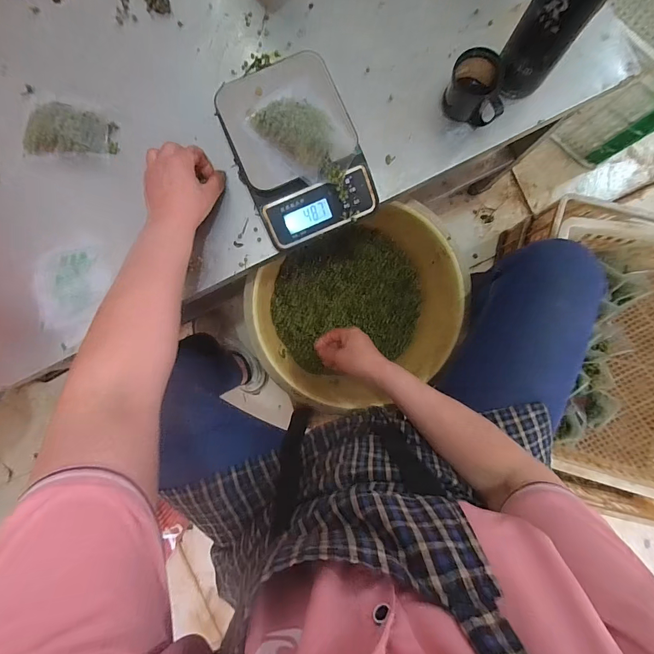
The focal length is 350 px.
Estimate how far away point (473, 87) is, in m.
0.430
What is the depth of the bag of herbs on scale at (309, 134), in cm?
41.2
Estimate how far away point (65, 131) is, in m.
0.457
